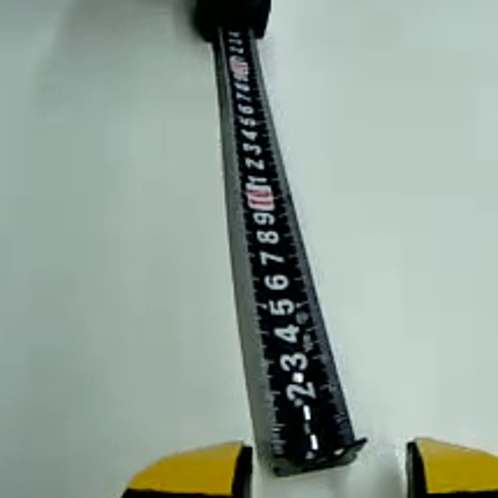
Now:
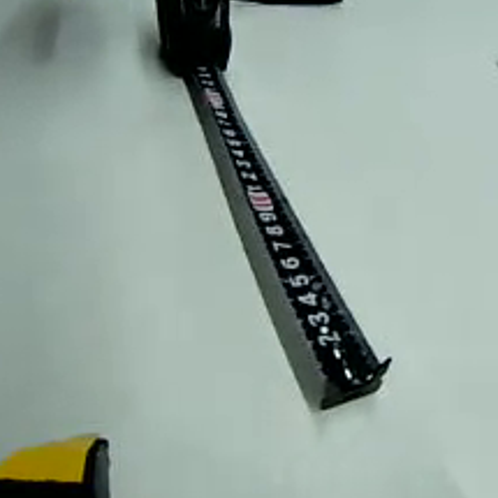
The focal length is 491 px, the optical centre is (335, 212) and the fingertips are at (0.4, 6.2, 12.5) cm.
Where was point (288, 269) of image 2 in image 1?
[271, 290]
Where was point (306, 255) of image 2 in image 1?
[299, 275]
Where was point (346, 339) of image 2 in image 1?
[321, 396]
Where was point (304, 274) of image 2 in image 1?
[290, 299]
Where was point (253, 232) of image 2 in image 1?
[240, 238]
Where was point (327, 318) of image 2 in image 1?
[305, 362]
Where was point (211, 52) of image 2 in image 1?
[247, 15]
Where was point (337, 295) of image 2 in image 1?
[323, 334]
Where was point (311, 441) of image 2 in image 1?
out of view
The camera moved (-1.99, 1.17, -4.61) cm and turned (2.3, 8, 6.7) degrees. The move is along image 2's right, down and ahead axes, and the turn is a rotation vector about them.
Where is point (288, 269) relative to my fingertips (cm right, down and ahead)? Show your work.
Same point in image 1: (271, 290)
Lens distortion: small
With the camera's turn undone = (271, 290) rotated by (-2.3, -8, -6.7) degrees = (210, 324)
Parallax in x = 210 - 288 = -78 px
Pixels from centre = 210 - 335 = -125 px
Depth = (focal length × move right - pixels from centre × move ahead) / parallax = (491 × (-1.99) - (-125) × (-4.61)) / (-78) = (-977.09 - 576.25) / (-78) = -1553.34 / (-78) = 19.9 cm
Right of the camera = (x - centre x) × depth / focal length = (288 - 335) × 19.9 / 491 = -1.9 cm
Down from the camera = (y - centre y) × depth / focal length = (269 - 212) × 19.9 / 491 = 2.3 cm
From the fingertips = (right, down, depth) - fingertips = (-1.9, 2.3, 19.9) - (0.4, 6.2, 12.5) = (-2.3, -3.9, 7.4) cm
Would closing now pinch that exact spot? no
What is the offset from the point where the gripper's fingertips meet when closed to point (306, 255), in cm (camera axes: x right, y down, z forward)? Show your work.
Same point in image 1: (299, 275)
Lens distortion: small
With the camera's turn undone = (299, 275) rotated by (-2.3, -8, -6.7) degrees = (238, 305)
Parallax in x = 238 - 306 = -68 px
Pixels from centre = 238 - 335 = -97 px
Depth = (focal length × move right - pixels from centre × move ahead) / parallax = (491 × (-1.99) - (-97) × (-4.61)) / (-68) = (-977.09 - 447.17) / (-68) = -1424.26 / (-68) = 20.9 cm
Right of the camera = (x - centre x) × depth / focal length = (306 - 335) × 20.9 / 491 = -1.2 cm
Down from the camera = (y - centre y) × depth / focal length = (255 - 212) × 20.9 / 491 = 1.8 cm
From the fingertips = (right, down, depth) - fingertips = (-1.2, 1.8, 20.9) - (0.4, 6.2, 12.5) = (-1.6, -4.4, 8.4) cm
Would closing now pinch that exact spot? no
